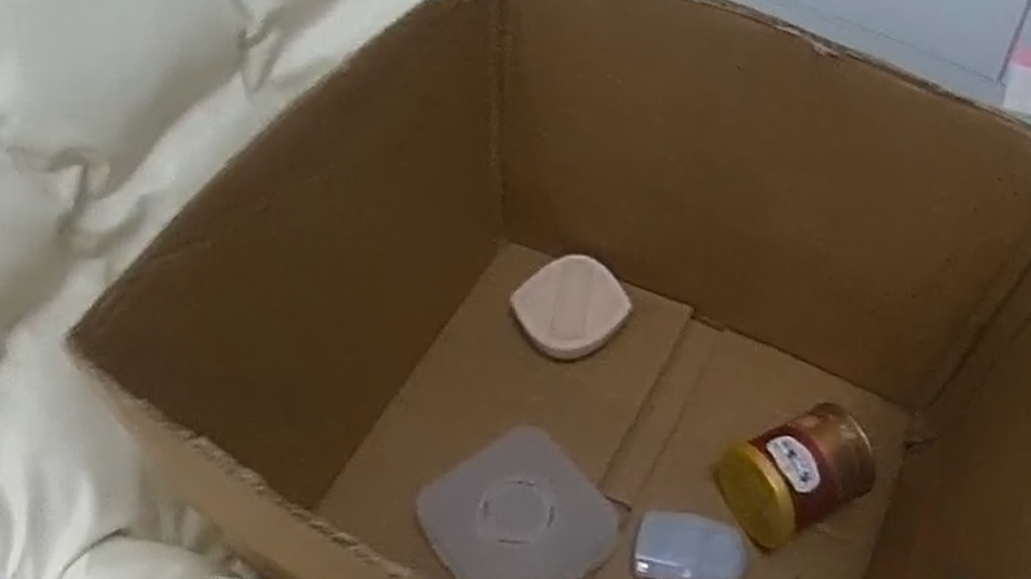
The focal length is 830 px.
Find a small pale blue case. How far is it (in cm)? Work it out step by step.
Location: (688, 551)
Opposite edges: (632, 540), (748, 563)
Size in pixels = sqrt((748 - 632)^2 + (563 - 540)^2) = 118 px
Physical size: about 6.1 cm
Depth = focal length * physical size / size in pixels = 830 * 6.1 / 118 = 42.9 cm
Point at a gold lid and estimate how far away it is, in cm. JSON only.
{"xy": [754, 496], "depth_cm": 40.3}
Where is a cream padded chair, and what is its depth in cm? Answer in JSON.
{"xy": [38, 156], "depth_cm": 33.5}
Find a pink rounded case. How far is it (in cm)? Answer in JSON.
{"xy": [570, 306], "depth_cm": 48.3}
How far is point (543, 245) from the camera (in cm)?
51.8
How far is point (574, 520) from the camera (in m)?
0.397
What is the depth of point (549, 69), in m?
0.405
